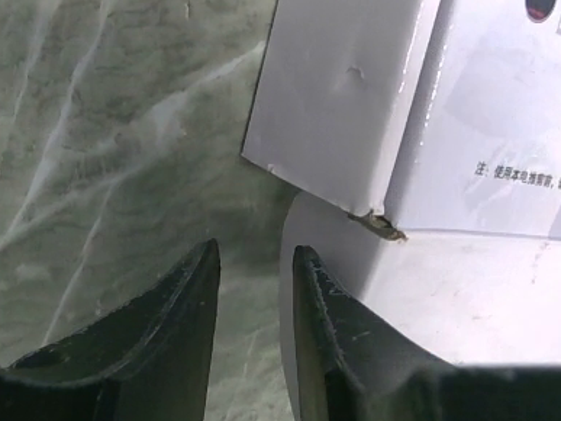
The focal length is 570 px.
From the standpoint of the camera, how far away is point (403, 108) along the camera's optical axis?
0.126 metres

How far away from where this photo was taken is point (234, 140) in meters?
0.177

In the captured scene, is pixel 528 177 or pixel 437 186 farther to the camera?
pixel 528 177

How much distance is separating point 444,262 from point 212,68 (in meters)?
0.085

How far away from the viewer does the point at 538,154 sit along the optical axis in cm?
15.4

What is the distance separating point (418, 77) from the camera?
0.126 meters

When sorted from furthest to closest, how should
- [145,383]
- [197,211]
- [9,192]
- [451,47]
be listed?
[197,211] → [9,192] → [451,47] → [145,383]

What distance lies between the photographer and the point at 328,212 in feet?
0.501

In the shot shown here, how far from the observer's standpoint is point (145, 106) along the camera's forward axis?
0.158m

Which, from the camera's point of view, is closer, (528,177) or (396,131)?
(396,131)

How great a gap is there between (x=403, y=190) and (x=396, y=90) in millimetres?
23

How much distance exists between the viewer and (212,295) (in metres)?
0.138

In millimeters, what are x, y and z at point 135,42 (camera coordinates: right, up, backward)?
(-39, 45, -150)

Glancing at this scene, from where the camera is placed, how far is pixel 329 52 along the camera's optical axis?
14.5 cm

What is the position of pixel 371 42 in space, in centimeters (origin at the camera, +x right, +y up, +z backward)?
(2.1, 3.9, -13.2)

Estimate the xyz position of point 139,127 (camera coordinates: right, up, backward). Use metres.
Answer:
(-0.040, 0.024, -0.159)

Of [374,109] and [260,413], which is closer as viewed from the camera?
[374,109]

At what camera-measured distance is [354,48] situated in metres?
0.137

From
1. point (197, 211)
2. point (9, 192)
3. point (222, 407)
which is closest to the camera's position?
point (9, 192)

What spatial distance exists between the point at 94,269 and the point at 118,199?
0.072 feet

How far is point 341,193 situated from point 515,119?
0.049 m

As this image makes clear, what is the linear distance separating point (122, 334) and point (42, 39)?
0.087 m

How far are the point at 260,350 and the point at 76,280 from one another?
77 millimetres
